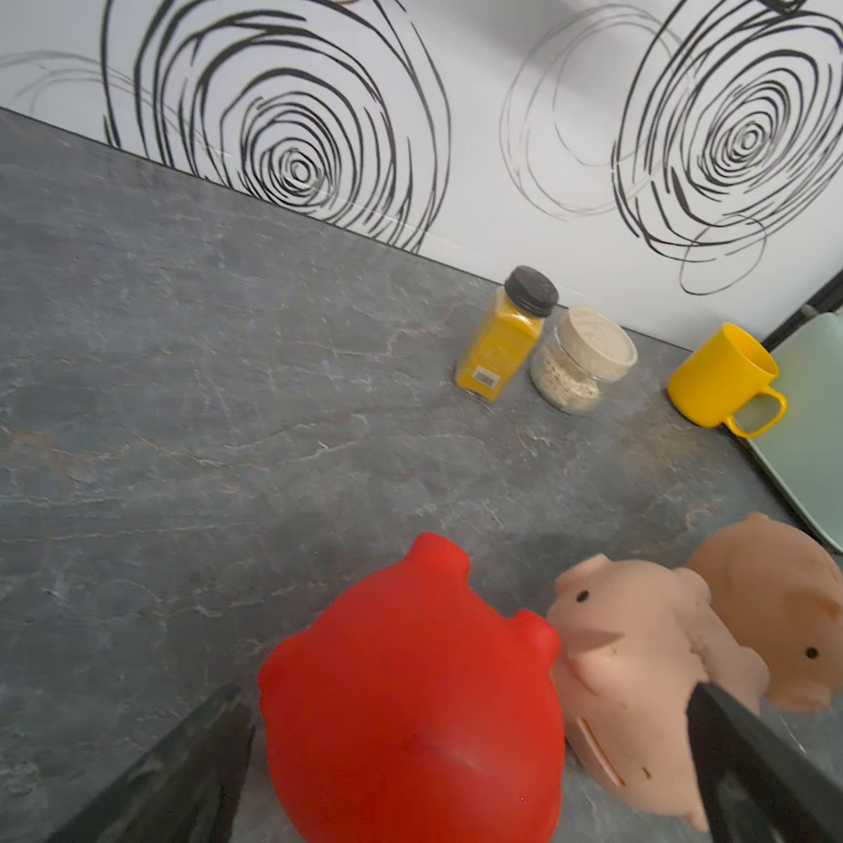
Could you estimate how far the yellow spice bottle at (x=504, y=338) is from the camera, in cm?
Roughly 37.7 centimetres from the viewpoint.
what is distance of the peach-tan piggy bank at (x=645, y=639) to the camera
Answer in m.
About 0.226 metres from the camera.
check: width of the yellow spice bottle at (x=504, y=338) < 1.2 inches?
no
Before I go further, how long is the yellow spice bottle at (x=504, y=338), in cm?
That's around 10.7 centimetres.
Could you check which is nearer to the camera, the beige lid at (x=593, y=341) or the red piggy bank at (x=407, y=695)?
Pretty sure it's the red piggy bank.
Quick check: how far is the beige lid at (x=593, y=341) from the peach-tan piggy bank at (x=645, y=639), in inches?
Estimated: 10.3 inches.
